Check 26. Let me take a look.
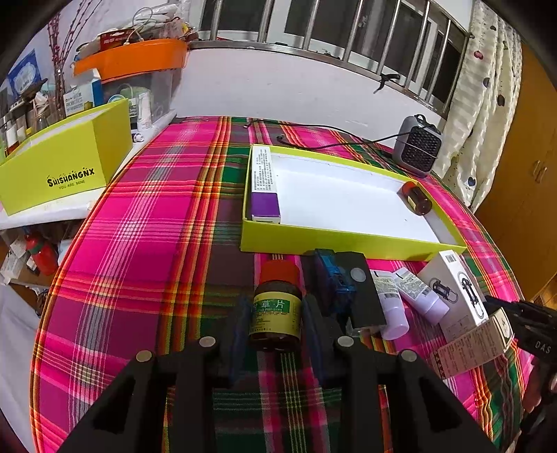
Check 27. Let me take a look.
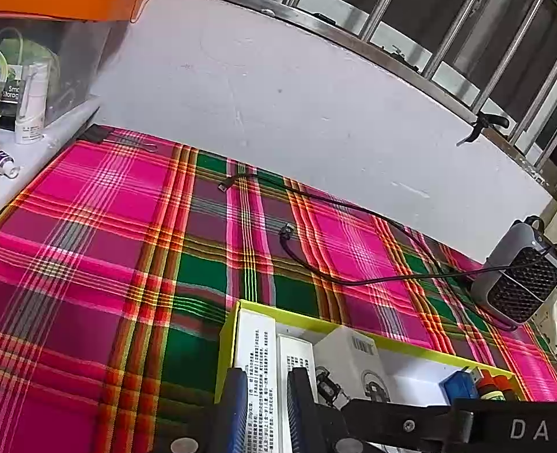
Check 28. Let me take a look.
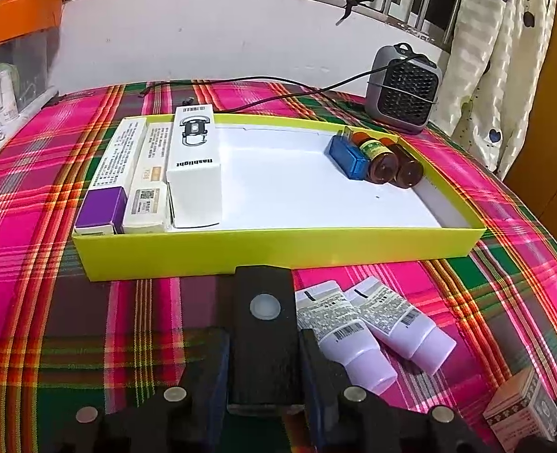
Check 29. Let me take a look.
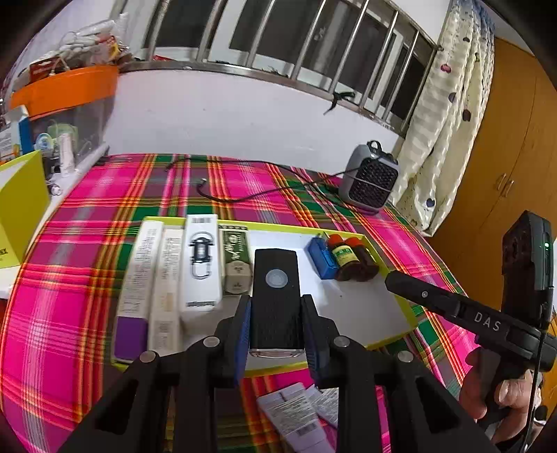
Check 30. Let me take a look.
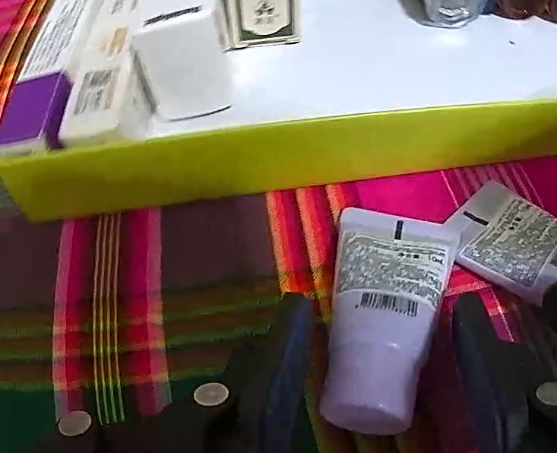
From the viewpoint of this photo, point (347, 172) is 6.0 inches away.
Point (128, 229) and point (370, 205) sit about 3.3 inches from each other.
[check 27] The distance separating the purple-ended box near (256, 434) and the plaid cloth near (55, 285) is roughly 6.1 inches.
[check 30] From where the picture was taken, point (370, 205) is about 6.0 inches away.
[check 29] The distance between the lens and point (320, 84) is 22.9 inches.
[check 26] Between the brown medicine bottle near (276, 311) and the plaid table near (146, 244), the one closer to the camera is the brown medicine bottle.
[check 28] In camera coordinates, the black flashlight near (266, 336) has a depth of 4.3 inches.
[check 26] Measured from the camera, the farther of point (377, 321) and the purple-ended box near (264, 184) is the purple-ended box near (264, 184).
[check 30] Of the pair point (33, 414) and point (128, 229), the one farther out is point (128, 229).
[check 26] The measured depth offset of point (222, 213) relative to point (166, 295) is 2.6 inches.
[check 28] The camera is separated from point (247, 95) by 16.3 inches.
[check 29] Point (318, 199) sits 16.1 inches from the camera.
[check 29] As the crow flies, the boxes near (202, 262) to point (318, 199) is 11.9 inches.
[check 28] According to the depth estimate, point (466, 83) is 27.0 inches from the camera.
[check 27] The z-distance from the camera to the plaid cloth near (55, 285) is 7.4 inches.
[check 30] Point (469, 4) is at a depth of 7.3 inches.
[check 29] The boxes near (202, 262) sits 6.2 inches from the camera.
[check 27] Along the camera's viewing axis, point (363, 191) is 26.6 inches out.
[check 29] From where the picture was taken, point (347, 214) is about 15.9 inches away.
